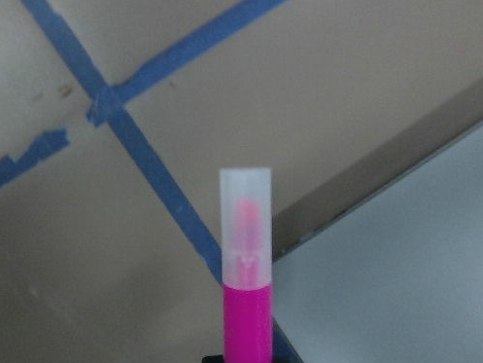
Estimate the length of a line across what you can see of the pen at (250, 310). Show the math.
True size ≈ 1.5 cm
Endpoints: (223, 311), (270, 310)
Apparent size = √((270 - 223)² + (311 - 310)²) = 47 px
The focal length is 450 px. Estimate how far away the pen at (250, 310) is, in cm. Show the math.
Depth = focal length × true size / apparent size = 450 × 1.5 / 47 = 14.4 cm
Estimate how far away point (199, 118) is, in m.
0.199
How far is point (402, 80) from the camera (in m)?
0.209
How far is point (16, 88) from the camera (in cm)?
18.7
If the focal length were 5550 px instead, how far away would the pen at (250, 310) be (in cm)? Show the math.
Depth = focal length × true size / apparent size = 5550 × 1.5 / 47 = 177.1 cm
